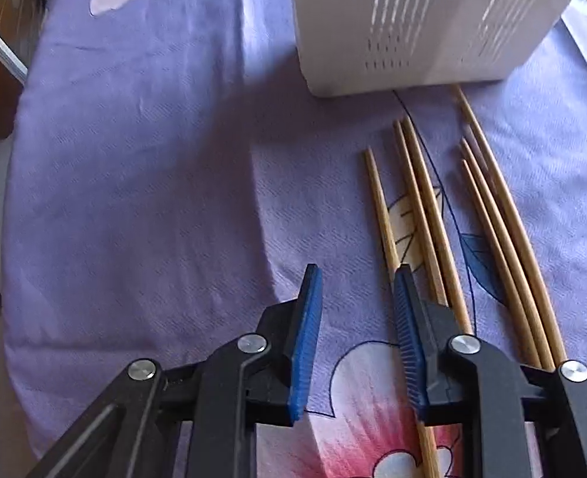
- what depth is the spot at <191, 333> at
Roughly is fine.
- 17 centimetres
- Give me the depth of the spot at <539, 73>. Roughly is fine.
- 18 centimetres
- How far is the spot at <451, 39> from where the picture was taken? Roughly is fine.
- 14 centimetres
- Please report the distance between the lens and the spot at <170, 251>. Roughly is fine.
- 18 centimetres
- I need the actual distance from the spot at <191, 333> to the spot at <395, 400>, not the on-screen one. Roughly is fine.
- 10 centimetres
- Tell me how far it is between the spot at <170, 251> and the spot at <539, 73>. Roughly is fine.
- 25 centimetres
